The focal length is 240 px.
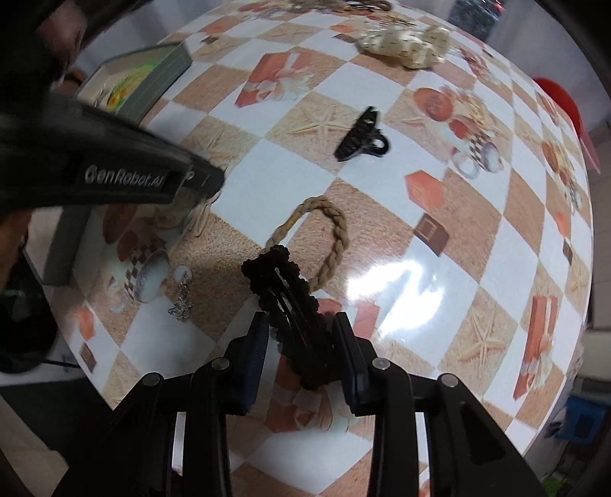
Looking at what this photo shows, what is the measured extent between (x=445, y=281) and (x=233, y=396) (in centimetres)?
14.0

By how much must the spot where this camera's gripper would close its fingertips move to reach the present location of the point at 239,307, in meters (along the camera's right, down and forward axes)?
(-0.038, -0.008, 0.010)

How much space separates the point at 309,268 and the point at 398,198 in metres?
0.08

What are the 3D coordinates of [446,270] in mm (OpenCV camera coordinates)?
(99, 6, 135)

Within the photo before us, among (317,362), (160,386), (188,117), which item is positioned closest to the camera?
(160,386)

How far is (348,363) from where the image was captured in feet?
0.26

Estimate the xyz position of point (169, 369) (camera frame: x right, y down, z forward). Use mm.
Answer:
(-91, 76, 134)

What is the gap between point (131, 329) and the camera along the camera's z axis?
0.14 metres

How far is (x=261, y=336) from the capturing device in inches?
3.96

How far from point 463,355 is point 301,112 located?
21.8cm

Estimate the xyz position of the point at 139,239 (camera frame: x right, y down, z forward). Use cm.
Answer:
(-12.3, -1.7, 15.0)

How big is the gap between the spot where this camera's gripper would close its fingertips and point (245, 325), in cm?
3.5

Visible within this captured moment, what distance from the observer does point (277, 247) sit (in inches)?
4.85

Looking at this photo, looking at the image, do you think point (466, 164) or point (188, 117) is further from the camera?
point (188, 117)

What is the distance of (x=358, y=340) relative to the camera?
0.09 m

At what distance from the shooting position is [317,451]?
120 mm

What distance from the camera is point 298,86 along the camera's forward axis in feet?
0.54

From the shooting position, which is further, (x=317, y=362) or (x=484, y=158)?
(x=484, y=158)

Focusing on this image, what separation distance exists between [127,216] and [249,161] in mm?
113

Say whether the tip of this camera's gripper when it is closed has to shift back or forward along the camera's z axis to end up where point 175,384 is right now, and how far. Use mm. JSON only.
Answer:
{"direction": "back", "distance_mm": 63}

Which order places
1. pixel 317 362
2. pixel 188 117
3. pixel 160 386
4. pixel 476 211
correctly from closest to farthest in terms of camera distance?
pixel 160 386 < pixel 317 362 < pixel 476 211 < pixel 188 117

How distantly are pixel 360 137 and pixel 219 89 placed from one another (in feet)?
0.48

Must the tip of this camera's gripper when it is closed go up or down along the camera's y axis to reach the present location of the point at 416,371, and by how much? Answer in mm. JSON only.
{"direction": "down", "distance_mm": 35}

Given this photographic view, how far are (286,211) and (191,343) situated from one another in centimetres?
10.6

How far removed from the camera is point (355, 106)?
0.16 m

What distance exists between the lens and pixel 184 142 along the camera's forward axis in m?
0.16

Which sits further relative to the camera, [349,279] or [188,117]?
[188,117]
